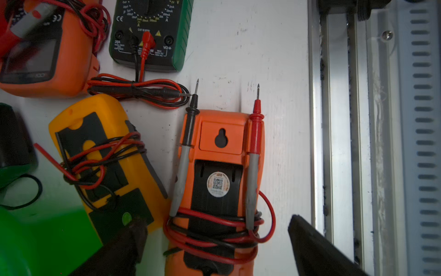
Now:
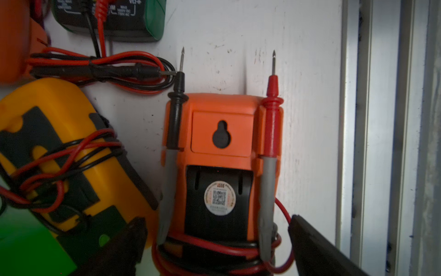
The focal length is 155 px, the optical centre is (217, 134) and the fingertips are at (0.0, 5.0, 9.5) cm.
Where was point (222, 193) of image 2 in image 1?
[220, 180]
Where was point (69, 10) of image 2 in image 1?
[122, 50]
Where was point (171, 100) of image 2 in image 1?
[188, 113]
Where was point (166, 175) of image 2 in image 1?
[180, 164]
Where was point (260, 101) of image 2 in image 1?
[249, 116]
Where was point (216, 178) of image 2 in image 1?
[216, 169]
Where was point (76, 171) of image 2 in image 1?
[114, 159]
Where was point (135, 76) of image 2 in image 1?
[162, 95]
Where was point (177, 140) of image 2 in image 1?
[190, 140]
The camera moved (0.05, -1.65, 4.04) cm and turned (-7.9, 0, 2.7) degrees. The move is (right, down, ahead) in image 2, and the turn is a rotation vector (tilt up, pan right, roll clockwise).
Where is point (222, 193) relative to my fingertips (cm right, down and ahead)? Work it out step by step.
Match in image 1: (220, 180)
Lens distortion: small
Without the rotation = (220, 180) rotated by (7.9, 0, -2.7) degrees = (222, 157)
Disparity in y = 157 − 193 = -36 px
Pixels from centre = 157 − 134 = 23 px
Depth = (focal length × move down − pixels from centre × move ahead) / disparity = (155 × (-1.65) − 23 × 4.04) / (-36) = (-255.75 − 92.92) / (-36) = -348.67 / (-36) = 9.7 cm
Right of the camera ≈ 0.3 cm
Down from the camera ≈ 3.4 cm
From the fingertips = (right, down, depth) − fingertips = (0.3, 3.4, 9.7) − (0.0, 5.0, 9.5) = (0.3, -1.6, 0.2) cm
Between the fingers? maybe
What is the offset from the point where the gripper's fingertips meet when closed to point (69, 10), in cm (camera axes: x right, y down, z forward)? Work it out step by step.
Match in image 1: (122, 50)
Lens distortion: small
Without the rotation = (122, 50) rotated by (7.9, 0, -2.7) degrees = (109, 25)
Disparity in x = 109 − 69 = 40 px
Pixels from centre = 109 − 217 = -108 px
Depth = (focal length × move right − pixels from centre × move ahead) / disparity = (155 × 0.05 − (-108) × 4.04) / 40 = (7.75 − (-436.32)) / 40 = 444.07 / 40 = 11.1 cm
Right of the camera ≈ -10.7 cm
Down from the camera ≈ -8.4 cm
From the fingertips = (right, down, depth) − fingertips = (-10.7, -8.4, 11.1) − (0.0, 5.0, 9.5) = (-10.7, -13.4, 1.6) cm
Between the fingers? no
